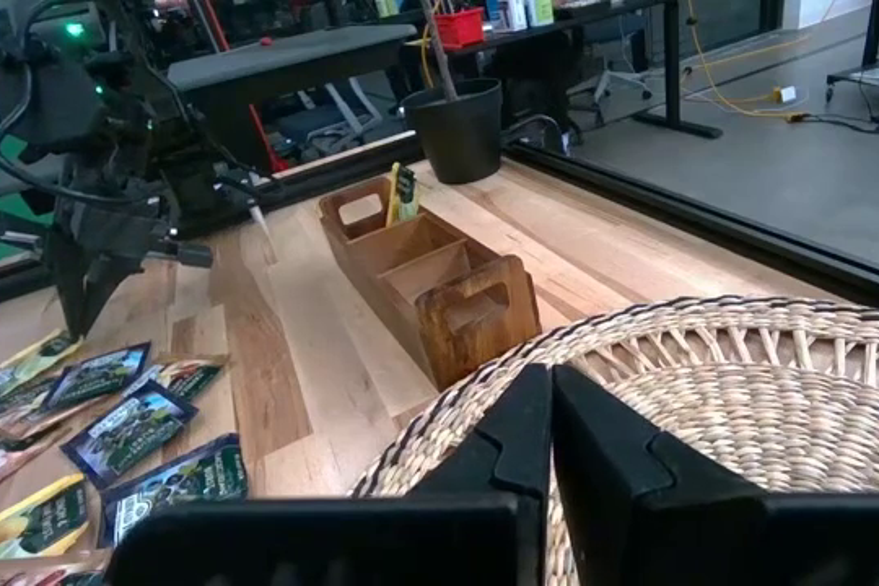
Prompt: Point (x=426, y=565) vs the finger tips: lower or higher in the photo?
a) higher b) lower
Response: b)

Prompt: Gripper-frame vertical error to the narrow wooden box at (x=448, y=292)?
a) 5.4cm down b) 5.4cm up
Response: a)

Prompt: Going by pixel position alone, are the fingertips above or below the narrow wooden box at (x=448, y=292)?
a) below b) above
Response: a)

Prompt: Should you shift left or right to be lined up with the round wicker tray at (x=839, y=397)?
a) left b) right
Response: b)

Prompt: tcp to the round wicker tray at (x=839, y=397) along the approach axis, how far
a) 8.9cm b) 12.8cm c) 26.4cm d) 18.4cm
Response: b)

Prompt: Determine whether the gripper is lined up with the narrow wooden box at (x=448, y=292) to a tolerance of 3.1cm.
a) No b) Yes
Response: a)

